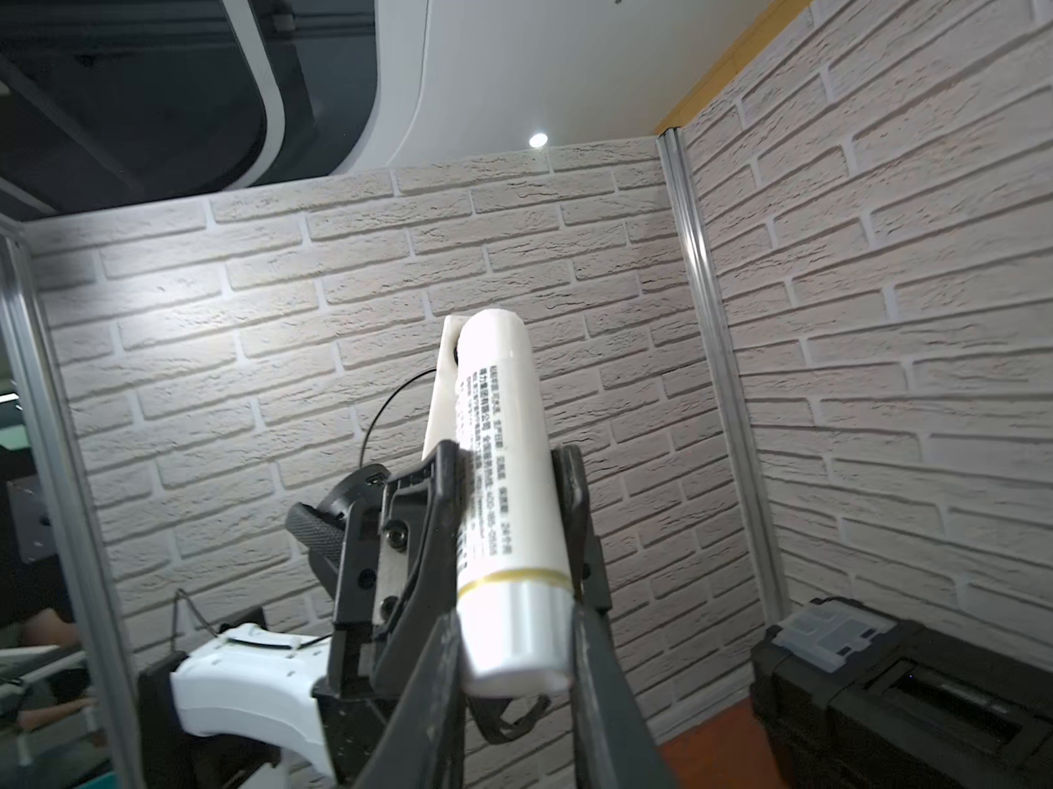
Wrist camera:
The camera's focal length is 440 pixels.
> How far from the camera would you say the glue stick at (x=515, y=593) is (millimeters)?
83
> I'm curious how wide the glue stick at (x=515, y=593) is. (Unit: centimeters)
2.1
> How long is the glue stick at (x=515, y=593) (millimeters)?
101
